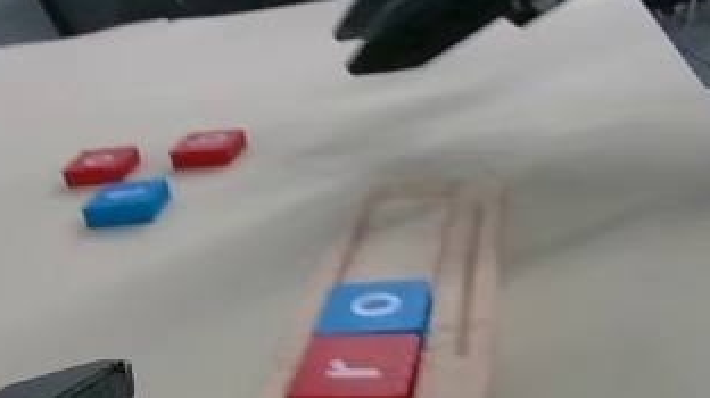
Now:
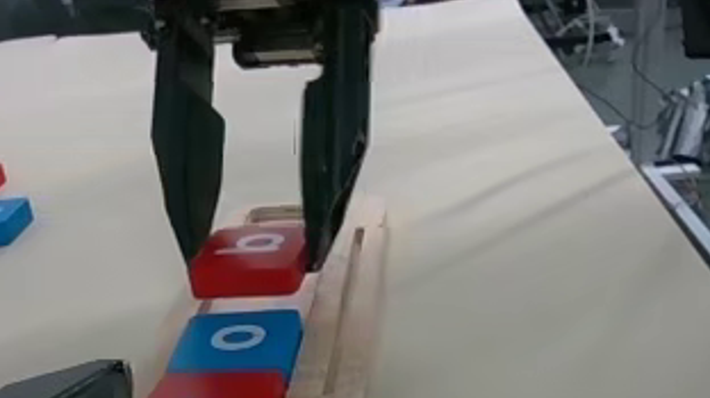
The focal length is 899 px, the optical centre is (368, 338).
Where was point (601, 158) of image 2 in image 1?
out of view
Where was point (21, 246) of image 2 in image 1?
[162, 224]
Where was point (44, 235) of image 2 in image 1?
[183, 213]
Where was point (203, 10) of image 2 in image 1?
moved
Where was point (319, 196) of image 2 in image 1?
moved
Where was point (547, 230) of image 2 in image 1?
[658, 202]
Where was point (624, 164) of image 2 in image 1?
out of view
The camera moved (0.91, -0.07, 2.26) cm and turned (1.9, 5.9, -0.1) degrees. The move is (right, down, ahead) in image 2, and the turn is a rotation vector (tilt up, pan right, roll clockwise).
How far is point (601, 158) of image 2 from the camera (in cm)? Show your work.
Match in image 1: out of view, so can't triangulate
Depth: about 37.1 cm
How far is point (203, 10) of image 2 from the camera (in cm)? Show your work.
Match in image 1: it moved, so can't triangulate
Depth: about 23.8 cm
